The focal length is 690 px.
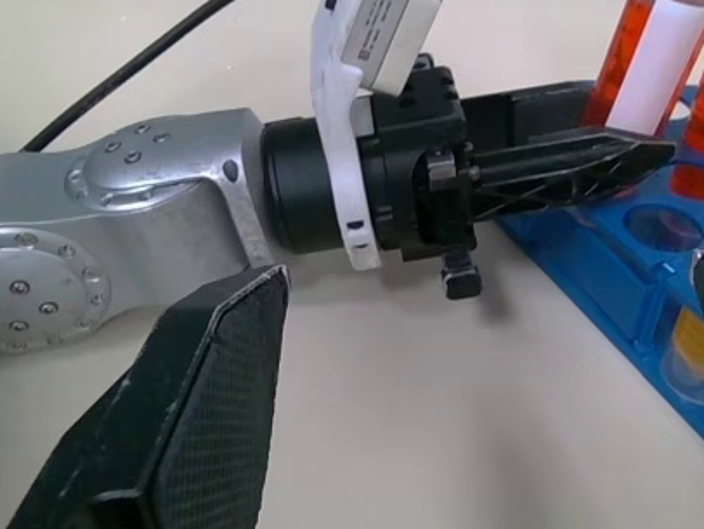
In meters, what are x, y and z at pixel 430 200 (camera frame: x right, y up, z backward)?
(0.025, 0.021, -0.216)

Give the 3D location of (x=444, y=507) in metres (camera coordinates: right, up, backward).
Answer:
(0.028, -0.071, -0.202)

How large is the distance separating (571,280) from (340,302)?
9.0 centimetres

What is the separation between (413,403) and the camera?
229 mm

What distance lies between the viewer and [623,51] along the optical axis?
0.737ft

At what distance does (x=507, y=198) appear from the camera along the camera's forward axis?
0.736 ft

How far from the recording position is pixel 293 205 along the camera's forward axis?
0.726 feet

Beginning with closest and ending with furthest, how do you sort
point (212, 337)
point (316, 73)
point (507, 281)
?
point (212, 337)
point (316, 73)
point (507, 281)

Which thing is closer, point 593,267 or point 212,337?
point 212,337

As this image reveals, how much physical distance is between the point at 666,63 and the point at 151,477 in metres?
0.219

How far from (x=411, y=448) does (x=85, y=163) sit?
5.37 inches

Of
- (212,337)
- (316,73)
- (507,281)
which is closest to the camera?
(212,337)

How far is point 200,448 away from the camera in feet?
0.224

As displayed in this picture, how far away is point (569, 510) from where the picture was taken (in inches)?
7.81

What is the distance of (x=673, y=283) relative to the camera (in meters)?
0.211

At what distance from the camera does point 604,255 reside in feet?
0.778

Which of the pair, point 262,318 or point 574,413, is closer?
point 262,318

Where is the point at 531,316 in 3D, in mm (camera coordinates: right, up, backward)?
(69, -20, -258)

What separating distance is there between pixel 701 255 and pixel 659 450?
13.9 centimetres

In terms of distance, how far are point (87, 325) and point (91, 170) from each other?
53 mm

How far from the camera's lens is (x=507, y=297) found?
0.874 feet

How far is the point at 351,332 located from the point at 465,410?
0.052 meters

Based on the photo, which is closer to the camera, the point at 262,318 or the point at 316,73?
the point at 262,318
